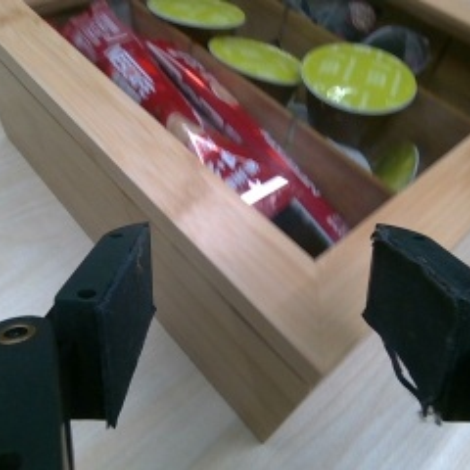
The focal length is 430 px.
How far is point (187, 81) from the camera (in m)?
0.187
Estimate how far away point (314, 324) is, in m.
0.113
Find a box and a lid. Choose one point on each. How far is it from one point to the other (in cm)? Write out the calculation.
Box: at (259, 304), depth ≈ 11.5 cm
Lid: at (355, 75), depth ≈ 19.4 cm
Offset across the image ≈ 10.5 cm
Depth offset = 19.4 − 11.5 = 7.9 cm
Straight-line distance = √(offset across the image² + depth offset²) = √(10.5² + 7.9²) = 13.1 cm
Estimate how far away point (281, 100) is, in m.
0.206
